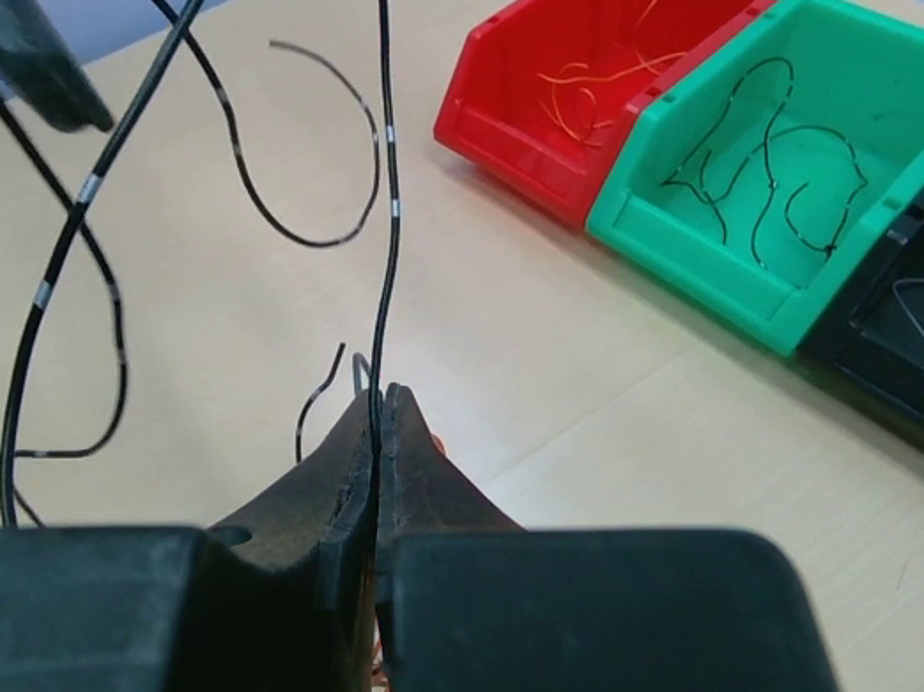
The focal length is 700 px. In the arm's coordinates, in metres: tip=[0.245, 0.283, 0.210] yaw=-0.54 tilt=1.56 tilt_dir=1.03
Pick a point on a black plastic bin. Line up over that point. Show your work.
Black plastic bin: pixel (893, 317)
Where the gripper would land: (459, 638)
Error right in the picture ≈ 0.224 m
Error up in the picture ≈ 0.134 m
Picture right, in the arm's axes = (cos(yaw), sin(yaw)) = (cos(-0.54), sin(-0.54)) = (0.858, -0.514)
Picture up, in the arm's axes = (-sin(yaw), cos(yaw)) = (0.514, 0.858)
Move = error right · picture right + error up · picture up = 0.224 · (0.858, -0.514) + 0.134 · (0.514, 0.858) = (0.261, 0.000) m
Target = tip + move = (0.245, 0.283) + (0.261, 0.000) = (0.506, 0.283) m
Distance to move = √(0.261² + 0.000²) = 0.261 m
Lined up to begin with (within 0.02 m)? 0.261 ≥ 0.02, so no
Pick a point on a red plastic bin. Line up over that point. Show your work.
Red plastic bin: pixel (641, 7)
Where the gripper would land: (459, 638)
Error right in the picture ≈ 0.147 m
Error up in the picture ≈ 0.373 m
Picture right, in the arm's axes = (cos(yaw), sin(yaw)) = (cos(-0.54), sin(-0.54)) = (0.858, -0.514)
Picture up, in the arm's axes = (-sin(yaw), cos(yaw)) = (0.514, 0.858)
Move = error right · picture right + error up · picture up = 0.147 · (0.858, -0.514) + 0.373 · (0.514, 0.858) = (0.318, 0.244) m
Target = tip + move = (0.245, 0.283) + (0.318, 0.244) = (0.563, 0.527) m
Distance to move = √(0.318² + 0.244²) = 0.401 m
Lined up to begin with (within 0.02 m)? 0.401 ≥ 0.02, so no
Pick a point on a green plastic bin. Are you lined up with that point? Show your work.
Green plastic bin: pixel (758, 236)
Where the gripper would land: (459, 638)
Error right in the picture ≈ 0.177 m
Error up in the picture ≈ 0.195 m
Picture right, in the arm's axes = (cos(yaw), sin(yaw)) = (cos(-0.54), sin(-0.54)) = (0.858, -0.514)
Picture up, in the arm's axes = (-sin(yaw), cos(yaw)) = (0.514, 0.858)
Move = error right · picture right + error up · picture up = 0.177 · (0.858, -0.514) + 0.195 · (0.514, 0.858) = (0.252, 0.076) m
Target = tip + move = (0.245, 0.283) + (0.252, 0.076) = (0.497, 0.359) m
Distance to move = √(0.252² + 0.076²) = 0.263 m
Lined up (within 0.02 m)? 0.263 ≥ 0.02, so no
